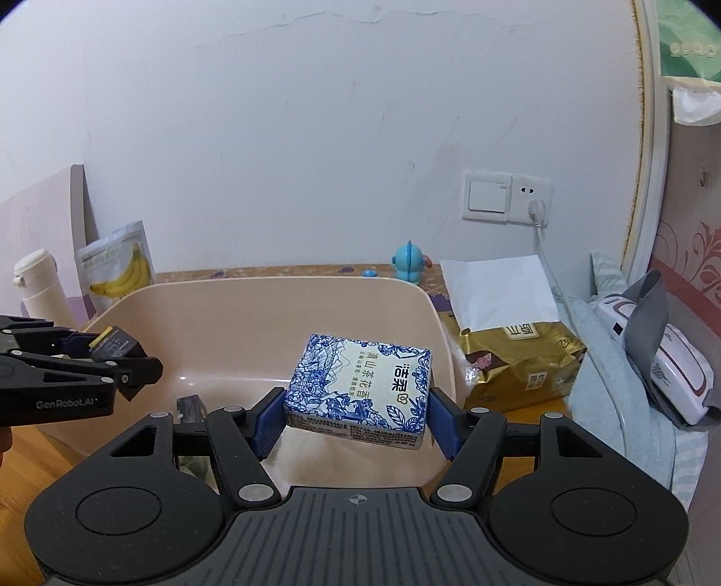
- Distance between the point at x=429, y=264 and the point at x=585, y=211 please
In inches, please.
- 13.6 in
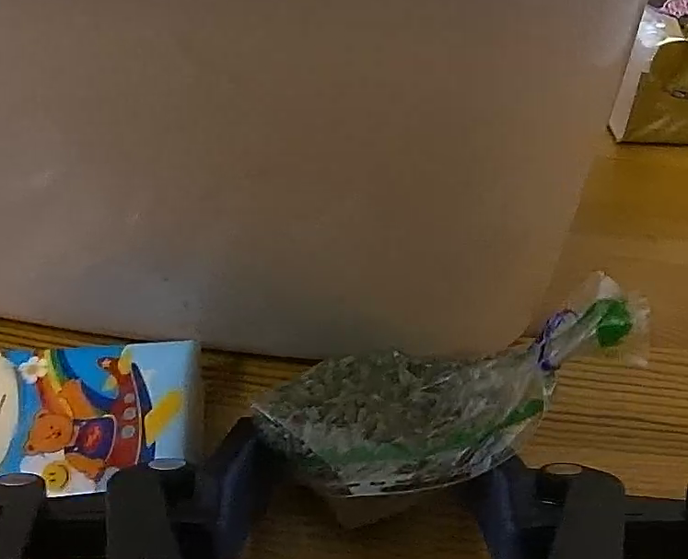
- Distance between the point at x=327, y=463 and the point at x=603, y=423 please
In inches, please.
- 3.7 in
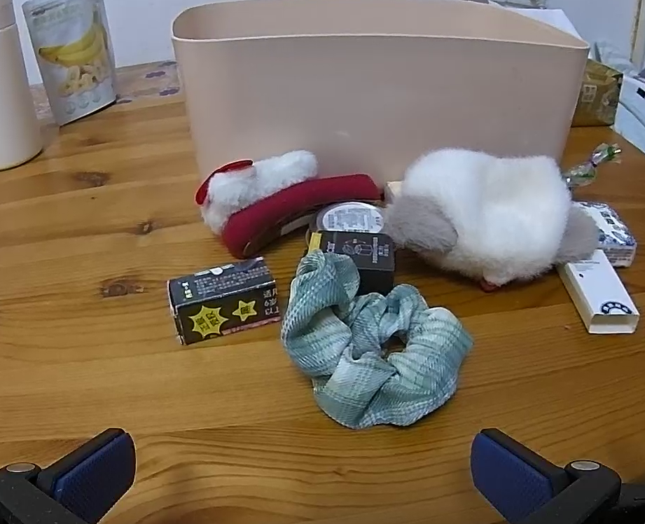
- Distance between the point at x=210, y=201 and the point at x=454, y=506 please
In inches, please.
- 7.7 in
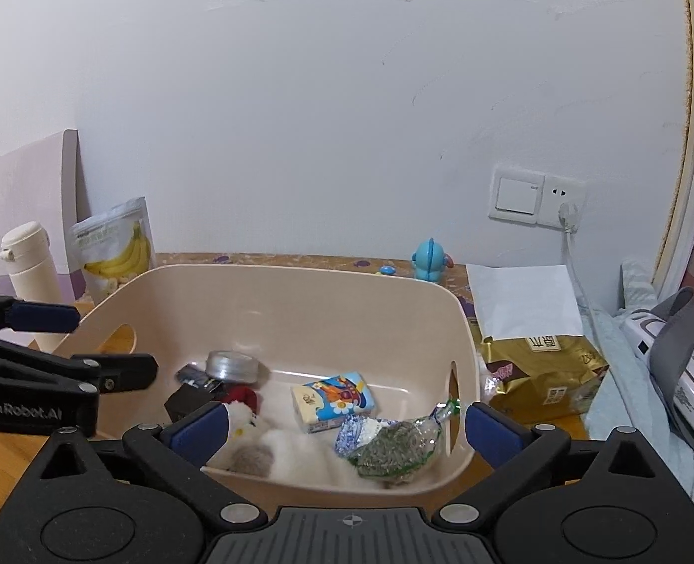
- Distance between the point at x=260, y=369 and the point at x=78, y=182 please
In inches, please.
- 24.5 in
